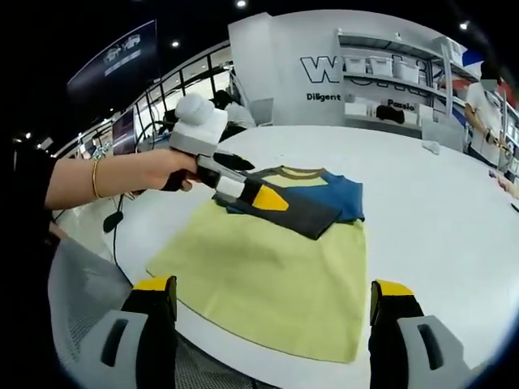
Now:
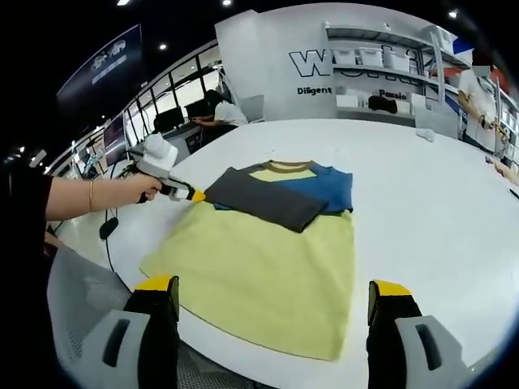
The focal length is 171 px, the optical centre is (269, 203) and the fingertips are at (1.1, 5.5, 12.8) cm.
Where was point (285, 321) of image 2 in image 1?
[298, 325]
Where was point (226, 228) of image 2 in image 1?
[238, 231]
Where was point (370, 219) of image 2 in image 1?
[380, 229]
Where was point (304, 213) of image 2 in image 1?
[319, 221]
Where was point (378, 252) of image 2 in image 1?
[388, 261]
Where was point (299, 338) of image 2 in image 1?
[313, 342]
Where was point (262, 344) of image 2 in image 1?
[275, 348]
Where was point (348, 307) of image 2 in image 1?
[361, 314]
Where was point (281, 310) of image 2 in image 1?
[295, 315]
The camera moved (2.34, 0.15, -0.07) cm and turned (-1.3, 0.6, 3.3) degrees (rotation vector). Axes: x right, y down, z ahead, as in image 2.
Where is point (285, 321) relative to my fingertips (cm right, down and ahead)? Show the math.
Match in image 1: (298, 325)
Lens distortion: too large to triangulate
Depth by eye ≈ 16.5 cm
Right of the camera ≈ 1.8 cm
Down from the camera ≈ 13.9 cm
From the fingertips = (right, down, depth) − fingertips = (1.8, 13.9, 16.5) − (1.1, 5.5, 12.8) = (0.7, 8.4, 3.7) cm
Would closing now pinch that exact spot? no
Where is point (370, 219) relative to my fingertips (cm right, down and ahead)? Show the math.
Match in image 1: (380, 229)
Lens distortion: too large to triangulate
Depth by eye ≈ 26.5 cm
Right of the camera ≈ 17.8 cm
Down from the camera ≈ 2.8 cm
From the fingertips = (right, down, depth) − fingertips = (17.8, 2.8, 26.5) − (1.1, 5.5, 12.8) = (16.7, -2.7, 13.7) cm
Would closing now pinch that exact spot? no
